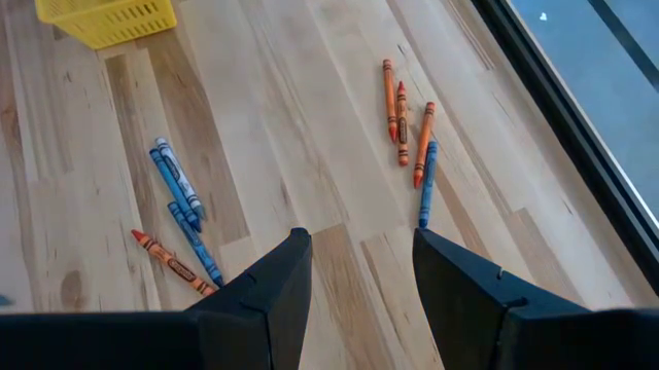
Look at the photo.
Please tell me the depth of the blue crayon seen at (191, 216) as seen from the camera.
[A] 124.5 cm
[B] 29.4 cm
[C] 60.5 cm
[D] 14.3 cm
[B]

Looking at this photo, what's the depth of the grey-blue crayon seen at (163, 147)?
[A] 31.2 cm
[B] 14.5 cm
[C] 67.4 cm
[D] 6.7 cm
[A]

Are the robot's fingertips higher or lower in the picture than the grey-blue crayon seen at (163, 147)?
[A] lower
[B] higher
[A]

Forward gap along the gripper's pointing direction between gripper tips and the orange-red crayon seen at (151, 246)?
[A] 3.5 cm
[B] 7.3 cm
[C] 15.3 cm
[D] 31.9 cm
[C]

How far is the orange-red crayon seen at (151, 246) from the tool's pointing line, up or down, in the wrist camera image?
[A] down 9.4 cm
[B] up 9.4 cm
[A]

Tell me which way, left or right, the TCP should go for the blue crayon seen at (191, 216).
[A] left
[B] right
[A]

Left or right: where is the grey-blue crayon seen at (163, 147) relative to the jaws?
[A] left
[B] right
[A]

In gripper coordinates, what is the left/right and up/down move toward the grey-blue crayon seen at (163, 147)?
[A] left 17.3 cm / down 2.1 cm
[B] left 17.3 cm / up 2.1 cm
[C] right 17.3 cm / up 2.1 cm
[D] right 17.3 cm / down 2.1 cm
[A]

